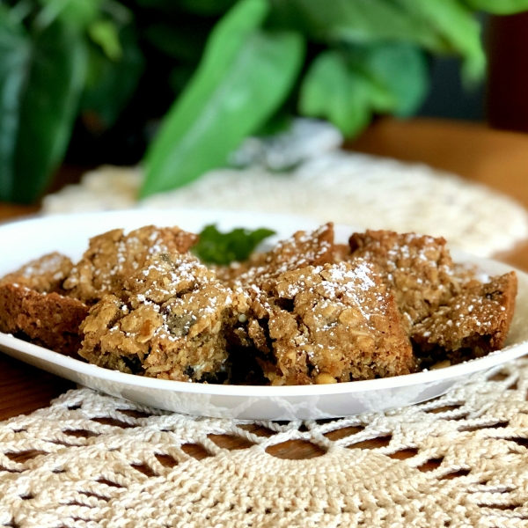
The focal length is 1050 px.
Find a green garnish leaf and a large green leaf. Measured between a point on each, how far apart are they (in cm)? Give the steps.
Green garnish leaf: pixel (228, 244), depth ≈ 47.9 cm
Large green leaf: pixel (47, 108), depth ≈ 62.6 cm
Difference in the image plane ≈ 14.1 cm
Depth difference = 62.6 - 47.9 = 14.7 cm
Distance = √(difference in the image plane² + depth difference²) = √(14.1² + 14.7²) = 20.4 cm
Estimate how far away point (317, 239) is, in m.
0.431
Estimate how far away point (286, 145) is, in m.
0.765
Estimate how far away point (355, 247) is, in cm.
43.9
